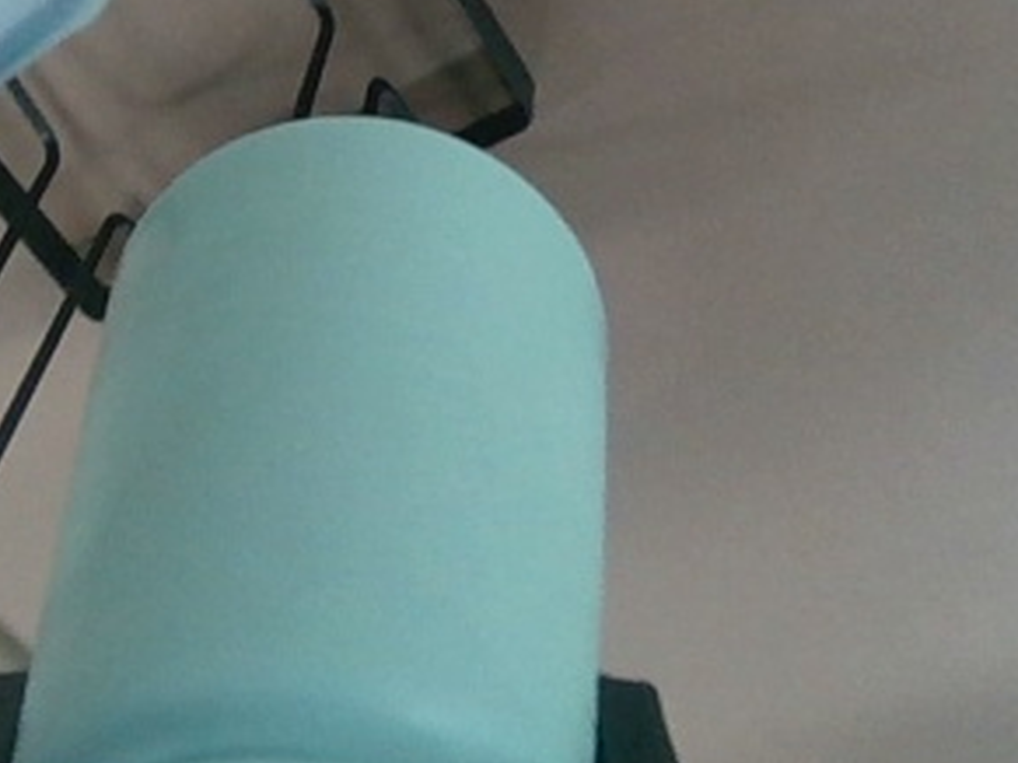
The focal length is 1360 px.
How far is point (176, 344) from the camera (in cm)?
15.2
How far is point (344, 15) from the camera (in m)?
0.31
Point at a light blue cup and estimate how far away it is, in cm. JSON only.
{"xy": [306, 761], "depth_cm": 11.4}
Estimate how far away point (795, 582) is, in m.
0.40
